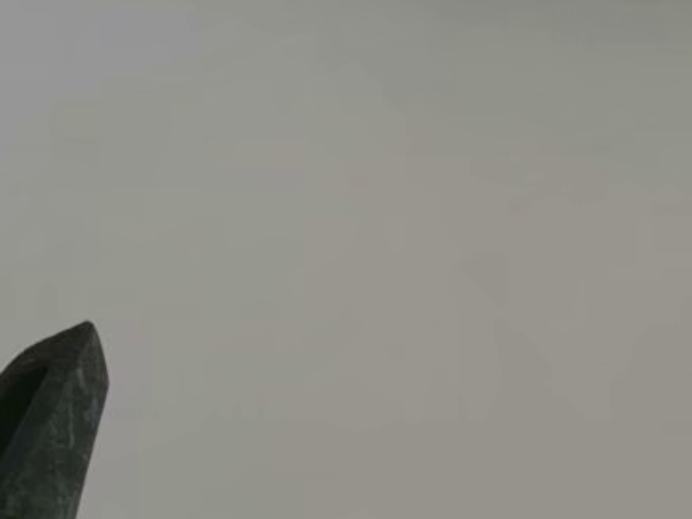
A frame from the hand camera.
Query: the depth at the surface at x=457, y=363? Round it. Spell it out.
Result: twenty-five centimetres
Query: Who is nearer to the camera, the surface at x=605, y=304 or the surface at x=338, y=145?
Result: the surface at x=605, y=304
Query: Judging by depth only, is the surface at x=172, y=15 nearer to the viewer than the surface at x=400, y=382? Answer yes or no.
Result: no
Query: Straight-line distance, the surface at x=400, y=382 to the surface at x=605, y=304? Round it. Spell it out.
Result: six centimetres
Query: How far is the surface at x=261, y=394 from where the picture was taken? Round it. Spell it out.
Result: twenty-five centimetres
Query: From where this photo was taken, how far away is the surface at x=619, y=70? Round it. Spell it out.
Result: thirty-five centimetres
